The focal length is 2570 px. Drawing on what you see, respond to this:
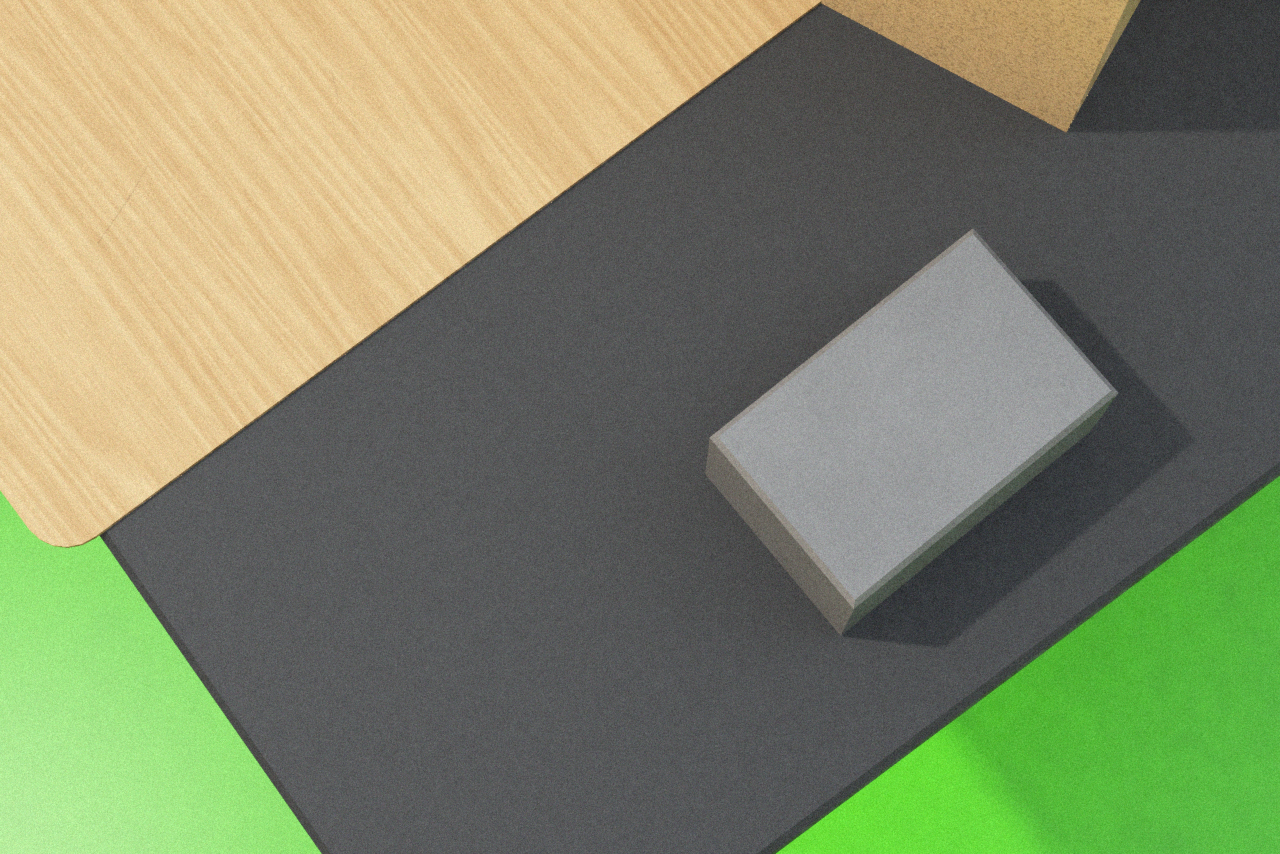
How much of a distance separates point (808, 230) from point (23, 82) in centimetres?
19.9

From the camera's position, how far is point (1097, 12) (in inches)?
22.44

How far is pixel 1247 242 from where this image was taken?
631 millimetres

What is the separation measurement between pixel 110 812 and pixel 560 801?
809mm

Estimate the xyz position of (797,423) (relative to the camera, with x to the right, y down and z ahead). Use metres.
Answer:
(0.035, -0.001, 0.578)

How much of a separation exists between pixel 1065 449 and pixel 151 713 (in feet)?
2.795

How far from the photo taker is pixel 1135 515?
61.5 cm

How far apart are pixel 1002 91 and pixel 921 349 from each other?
0.089m

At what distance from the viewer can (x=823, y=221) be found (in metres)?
0.632

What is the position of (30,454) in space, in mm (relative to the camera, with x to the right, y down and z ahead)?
(-146, 7, 617)

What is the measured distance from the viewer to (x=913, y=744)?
23.78 inches

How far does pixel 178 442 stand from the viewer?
2.027 ft

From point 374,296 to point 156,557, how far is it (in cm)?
8.2

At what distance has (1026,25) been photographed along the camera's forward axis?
1.952 ft

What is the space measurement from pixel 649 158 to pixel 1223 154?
142 millimetres

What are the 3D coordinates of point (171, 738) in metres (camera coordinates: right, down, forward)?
(-0.249, 0.166, 1.365)

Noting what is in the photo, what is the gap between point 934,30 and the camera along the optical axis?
2.049 feet

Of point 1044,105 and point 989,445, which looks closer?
point 989,445

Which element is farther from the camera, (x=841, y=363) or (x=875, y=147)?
(x=875, y=147)

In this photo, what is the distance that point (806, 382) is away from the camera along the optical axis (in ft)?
1.905
